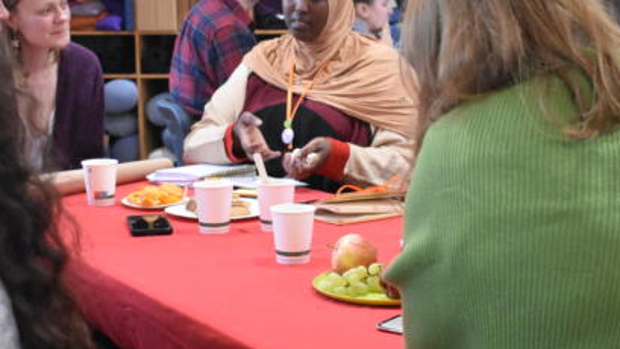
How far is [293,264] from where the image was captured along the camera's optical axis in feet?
6.27

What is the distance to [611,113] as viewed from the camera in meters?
1.25

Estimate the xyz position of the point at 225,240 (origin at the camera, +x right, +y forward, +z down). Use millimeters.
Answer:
(-179, 2143, 139)

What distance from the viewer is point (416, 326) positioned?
1265mm

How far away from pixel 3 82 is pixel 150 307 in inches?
31.3

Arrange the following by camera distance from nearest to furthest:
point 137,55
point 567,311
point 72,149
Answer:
point 567,311 < point 72,149 < point 137,55

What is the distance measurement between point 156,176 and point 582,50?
1733 mm

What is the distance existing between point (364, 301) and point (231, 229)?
696mm

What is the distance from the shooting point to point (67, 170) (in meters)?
3.04

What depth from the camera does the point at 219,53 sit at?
4243 mm

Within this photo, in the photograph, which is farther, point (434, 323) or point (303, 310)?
point (303, 310)

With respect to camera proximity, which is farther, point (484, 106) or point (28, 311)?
point (484, 106)

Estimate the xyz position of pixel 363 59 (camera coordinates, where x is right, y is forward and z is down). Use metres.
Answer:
(0.17, 3.26, -0.36)

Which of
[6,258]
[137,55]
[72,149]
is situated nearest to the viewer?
[6,258]

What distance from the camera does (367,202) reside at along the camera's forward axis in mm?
2397

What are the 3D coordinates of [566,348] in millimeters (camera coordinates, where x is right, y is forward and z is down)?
(294, 1168, 199)

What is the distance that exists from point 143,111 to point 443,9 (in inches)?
217

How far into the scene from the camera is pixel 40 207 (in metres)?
0.98

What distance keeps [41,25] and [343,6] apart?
0.94 m

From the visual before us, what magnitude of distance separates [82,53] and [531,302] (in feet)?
8.11

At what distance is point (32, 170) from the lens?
0.99m

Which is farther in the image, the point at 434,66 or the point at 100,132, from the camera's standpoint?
the point at 100,132

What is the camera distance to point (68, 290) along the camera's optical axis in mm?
1013
